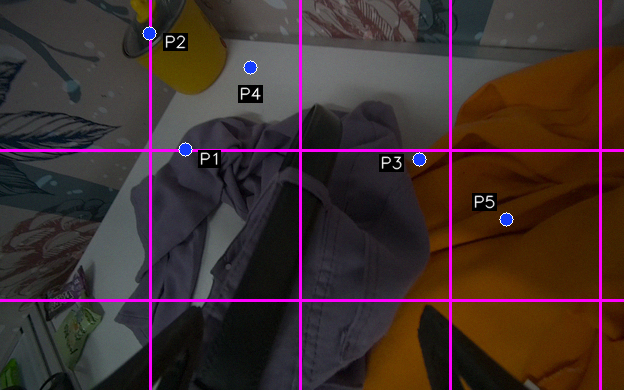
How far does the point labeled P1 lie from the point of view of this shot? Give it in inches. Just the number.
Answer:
14.6
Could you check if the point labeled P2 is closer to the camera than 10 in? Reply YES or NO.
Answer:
NO
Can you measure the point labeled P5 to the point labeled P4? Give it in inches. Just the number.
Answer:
19.1
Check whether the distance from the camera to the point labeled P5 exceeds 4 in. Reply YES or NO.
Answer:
YES
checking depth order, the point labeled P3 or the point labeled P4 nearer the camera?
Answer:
point labeled P3
